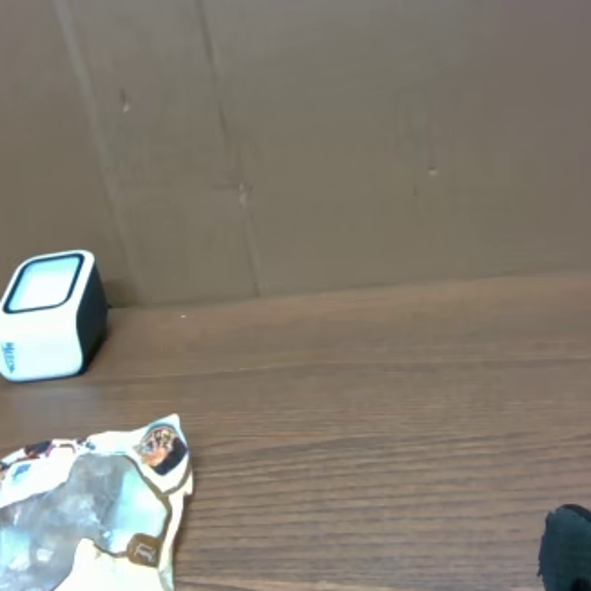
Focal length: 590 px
Operator: Suppose you trimmed away the left half of the picture. Would most of the snack bag at pixel (x=80, y=508) remain?
Robot: no
Operator: If the camera had to face the snack bag at pixel (x=80, y=508) squarely, which way would it rotate, left or right?
Robot: left
